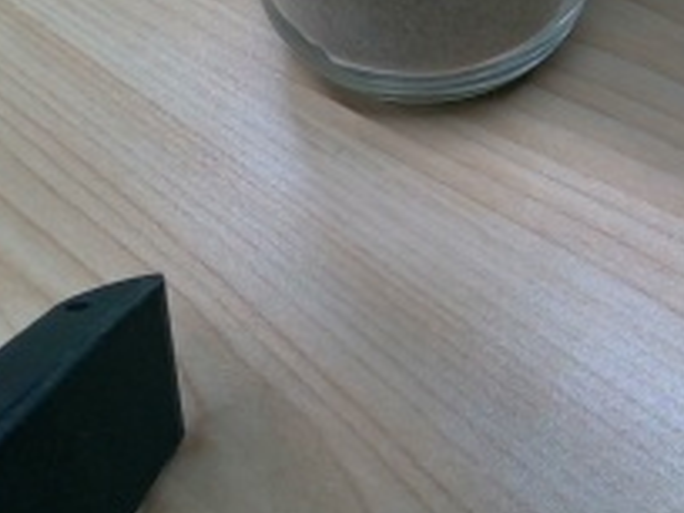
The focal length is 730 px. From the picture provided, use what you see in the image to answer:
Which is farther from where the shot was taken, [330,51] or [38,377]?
[330,51]

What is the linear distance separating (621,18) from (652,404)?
7.9 cm

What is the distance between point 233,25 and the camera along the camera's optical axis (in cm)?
14.2

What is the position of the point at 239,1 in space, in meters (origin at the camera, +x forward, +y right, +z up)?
(0.145, -0.019, 0.050)

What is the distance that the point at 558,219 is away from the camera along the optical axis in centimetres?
11.0

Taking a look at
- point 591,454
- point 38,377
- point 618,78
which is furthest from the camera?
point 618,78

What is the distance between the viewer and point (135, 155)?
0.125m

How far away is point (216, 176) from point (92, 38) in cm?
4.4

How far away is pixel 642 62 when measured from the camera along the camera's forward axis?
12.7cm

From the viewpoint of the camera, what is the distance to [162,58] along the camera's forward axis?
13.8 cm

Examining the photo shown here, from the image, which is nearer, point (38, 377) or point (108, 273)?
point (38, 377)

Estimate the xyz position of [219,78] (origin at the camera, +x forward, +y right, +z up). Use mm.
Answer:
(134, -21, 32)

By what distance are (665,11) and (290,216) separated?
0.084 meters

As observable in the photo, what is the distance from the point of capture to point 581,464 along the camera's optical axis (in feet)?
0.293

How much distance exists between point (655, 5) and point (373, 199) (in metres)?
0.072

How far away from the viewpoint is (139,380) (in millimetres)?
74

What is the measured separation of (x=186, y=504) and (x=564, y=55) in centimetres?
9.7

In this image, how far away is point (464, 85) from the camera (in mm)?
118

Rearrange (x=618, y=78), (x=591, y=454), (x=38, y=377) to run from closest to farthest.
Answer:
(x=38, y=377), (x=591, y=454), (x=618, y=78)

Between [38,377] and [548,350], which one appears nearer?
[38,377]

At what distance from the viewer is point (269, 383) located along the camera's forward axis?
0.100 m

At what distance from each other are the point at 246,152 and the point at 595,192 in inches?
2.25

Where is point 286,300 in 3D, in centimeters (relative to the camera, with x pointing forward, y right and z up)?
(10.7, -0.7, -0.6)
